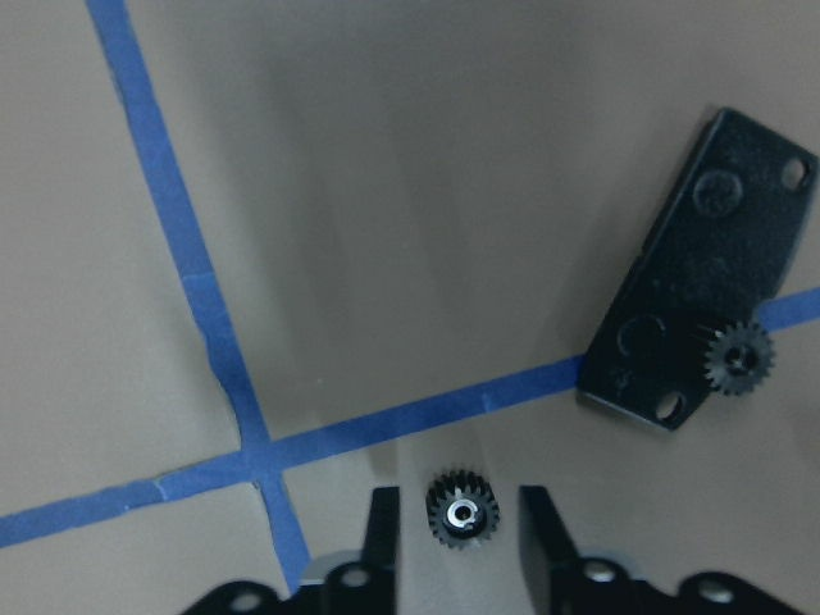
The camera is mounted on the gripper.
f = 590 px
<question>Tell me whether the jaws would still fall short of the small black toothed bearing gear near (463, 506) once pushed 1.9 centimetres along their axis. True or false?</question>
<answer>True</answer>
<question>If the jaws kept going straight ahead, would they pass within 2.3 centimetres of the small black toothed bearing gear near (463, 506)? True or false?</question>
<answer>True</answer>
